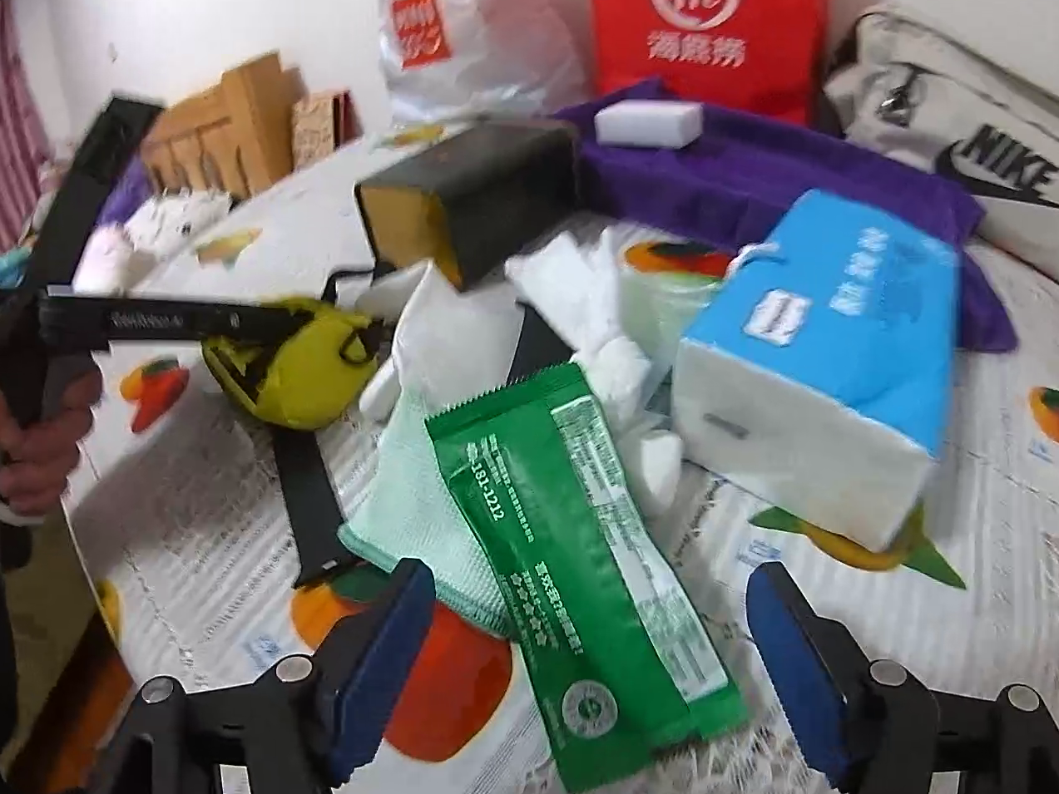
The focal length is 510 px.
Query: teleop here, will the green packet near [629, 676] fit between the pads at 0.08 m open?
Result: Yes.
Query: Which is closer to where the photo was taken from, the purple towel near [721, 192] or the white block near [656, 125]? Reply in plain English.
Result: I'd say the purple towel.
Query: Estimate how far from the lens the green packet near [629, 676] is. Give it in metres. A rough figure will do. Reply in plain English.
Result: It's about 0.12 m away.
